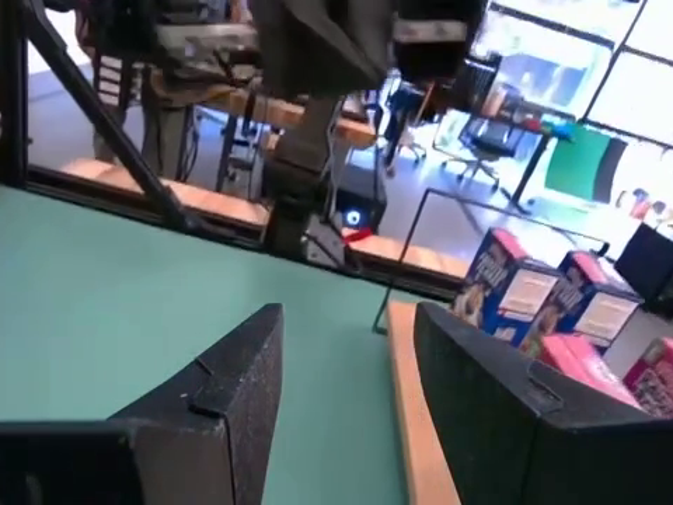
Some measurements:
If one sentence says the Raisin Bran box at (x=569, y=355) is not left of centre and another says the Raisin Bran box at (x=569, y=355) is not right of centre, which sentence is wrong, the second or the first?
the second

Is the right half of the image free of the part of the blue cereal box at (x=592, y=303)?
no

